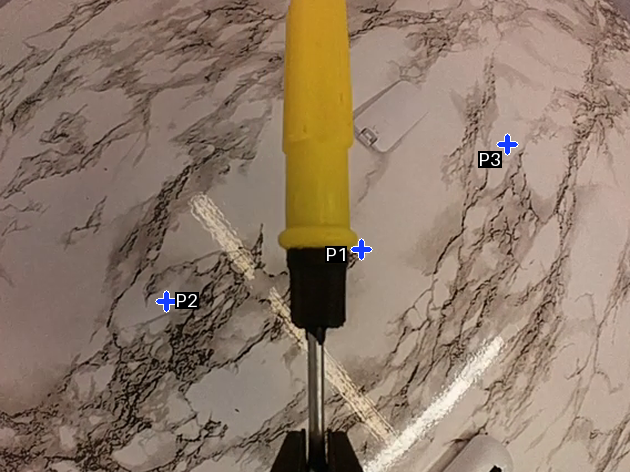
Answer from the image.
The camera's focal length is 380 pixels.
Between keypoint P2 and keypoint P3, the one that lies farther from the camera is keypoint P3.
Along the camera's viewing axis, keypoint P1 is 20.9 cm out.
